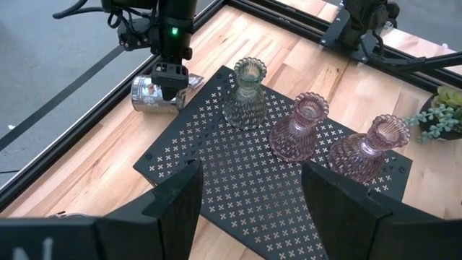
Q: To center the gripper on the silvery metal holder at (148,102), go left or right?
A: Left!
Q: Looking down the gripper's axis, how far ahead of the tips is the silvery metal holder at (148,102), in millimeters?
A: 325 millimeters along the approach axis.
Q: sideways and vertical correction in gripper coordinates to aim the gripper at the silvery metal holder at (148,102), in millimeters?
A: Go 167 millimeters to the left and 39 millimeters down.
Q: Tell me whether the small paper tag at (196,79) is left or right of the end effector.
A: That's left.
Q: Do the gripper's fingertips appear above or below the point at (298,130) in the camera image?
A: In the camera image, the gripper's fingertips are below the point at (298,130).
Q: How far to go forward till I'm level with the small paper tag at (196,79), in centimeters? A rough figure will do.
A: Something like 44 centimeters.
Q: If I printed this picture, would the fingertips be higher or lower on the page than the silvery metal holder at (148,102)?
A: The fingertips are lower in the picture.
